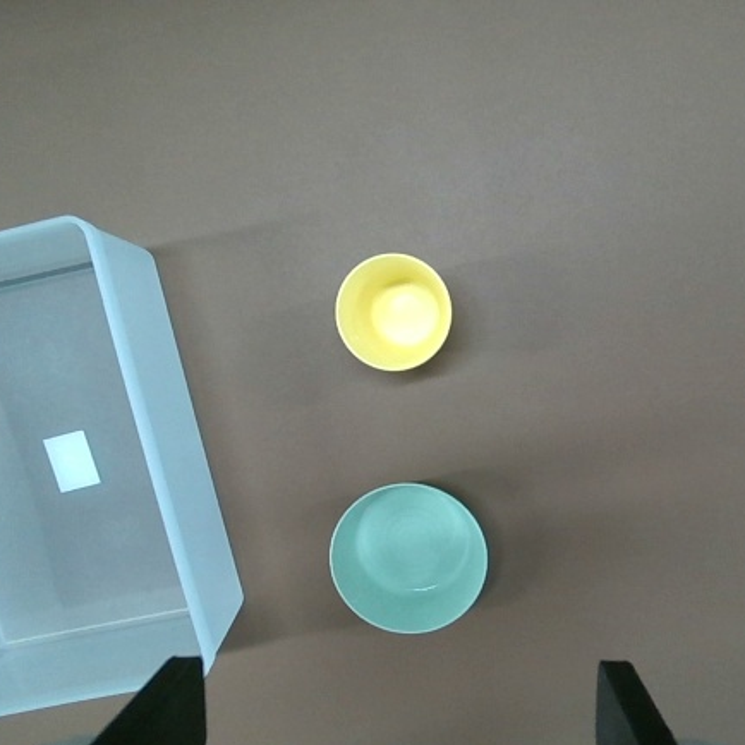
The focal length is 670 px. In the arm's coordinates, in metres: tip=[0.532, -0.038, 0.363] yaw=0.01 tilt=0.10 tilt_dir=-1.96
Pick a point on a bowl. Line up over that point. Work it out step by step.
Bowl: at (409, 545)
Going straight down, the gripper lands at: (451, 413)
Gap right in the image ~ -0.037 m
Gap up in the image ~ -0.109 m
Image right, in the arm's axes = (cos(yaw), sin(yaw)) = (cos(0.01), sin(0.01)) = (1.000, 0.010)
Image up, in the arm's axes = (-sin(yaw), cos(yaw)) = (-0.010, 1.000)
Move = gap right * image right + gap up * image up = -0.037 * (1.000, 0.010) + (-0.109) * (-0.010, 1.000) = (-0.036, -0.109) m
Goal = tip + move = (0.532, -0.038) + (-0.036, -0.109) = (0.496, -0.147) m
Distance to move = sqrt((-0.036)**2 + (-0.109)**2) = 0.115 m
Lined up before the move (within 0.02 m)? 0.115 >= 0.02, so no
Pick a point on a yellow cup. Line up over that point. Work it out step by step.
Yellow cup: at (393, 308)
Going straight down, the gripper lands at: (451, 413)
Gap right in the image ~ -0.043 m
Gap up in the image ~ 0.084 m
Image right, in the arm's axes = (cos(yaw), sin(yaw)) = (cos(0.01), sin(0.01)) = (1.000, 0.010)
Image up, in the arm's axes = (-sin(yaw), cos(yaw)) = (-0.010, 1.000)
Move = gap right * image right + gap up * image up = -0.043 * (1.000, 0.010) + 0.084 * (-0.010, 1.000) = (-0.044, 0.084) m
Goal = tip + move = (0.532, -0.038) + (-0.044, 0.084) = (0.488, 0.046) m
Distance to move = sqrt((-0.044)**2 + 0.084**2) = 0.095 m
Lined up before the move (within 0.02 m)? 0.095 >= 0.02, so no
